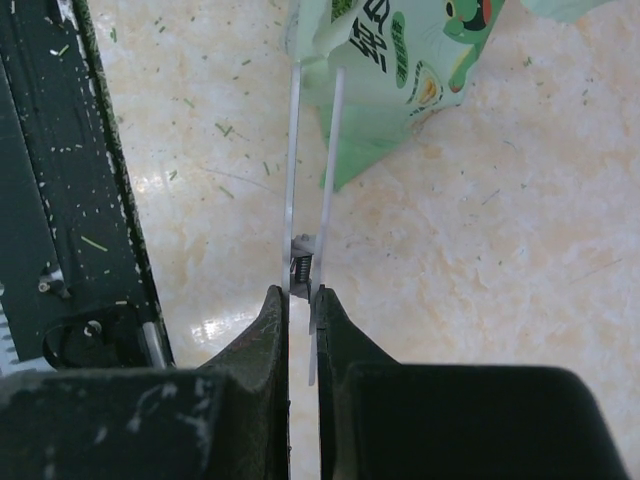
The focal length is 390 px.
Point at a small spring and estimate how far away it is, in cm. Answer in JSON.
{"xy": [303, 262], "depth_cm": 15.0}
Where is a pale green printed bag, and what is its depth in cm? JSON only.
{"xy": [410, 52], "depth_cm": 22.8}
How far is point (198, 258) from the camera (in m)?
0.35
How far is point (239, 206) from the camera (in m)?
0.35
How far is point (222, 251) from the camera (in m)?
0.35
